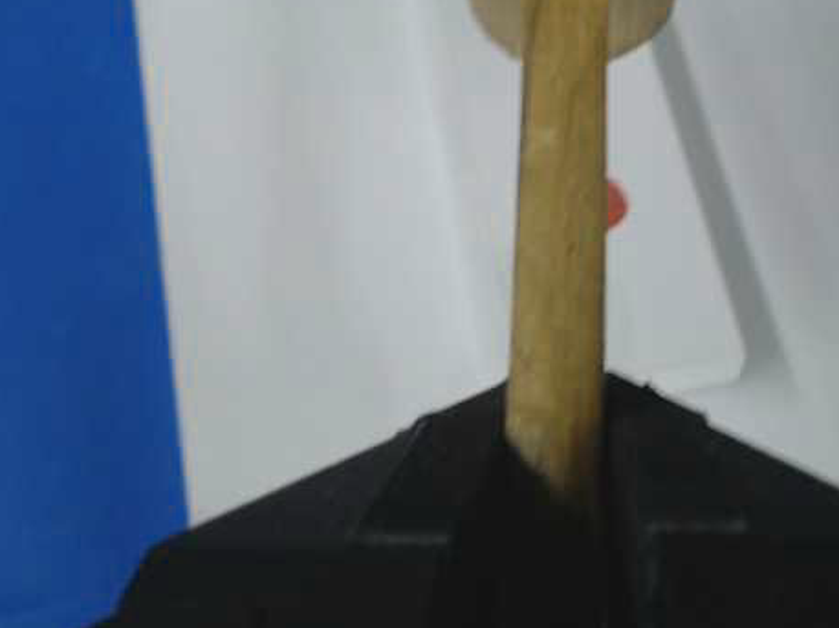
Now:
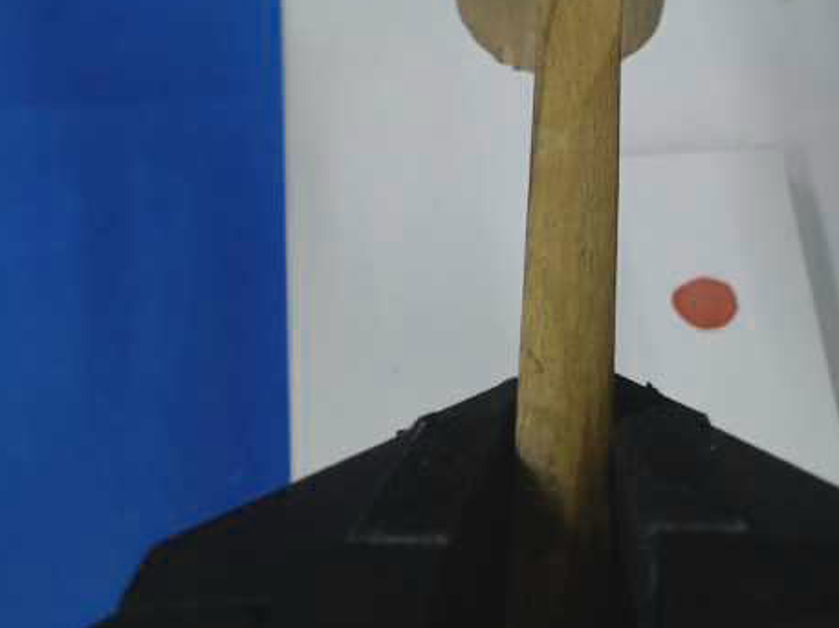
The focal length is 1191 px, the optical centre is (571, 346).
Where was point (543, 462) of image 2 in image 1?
moved
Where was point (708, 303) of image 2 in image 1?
out of view
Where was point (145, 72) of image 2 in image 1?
out of view
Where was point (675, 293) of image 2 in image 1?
out of view
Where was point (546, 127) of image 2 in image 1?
moved
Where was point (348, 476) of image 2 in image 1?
on the gripper
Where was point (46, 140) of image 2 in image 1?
out of view
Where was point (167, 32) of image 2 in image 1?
out of view
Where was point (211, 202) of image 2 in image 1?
out of view
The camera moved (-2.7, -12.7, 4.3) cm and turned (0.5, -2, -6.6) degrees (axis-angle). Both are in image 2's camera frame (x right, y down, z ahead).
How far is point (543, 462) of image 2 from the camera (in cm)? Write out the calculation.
Same point in image 1: it moved, so can't triangulate
Depth by eye ≈ 12.3 cm
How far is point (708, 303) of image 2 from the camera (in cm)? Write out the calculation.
Same point in image 1: out of view, so can't triangulate
Depth by eye ≈ 30.8 cm
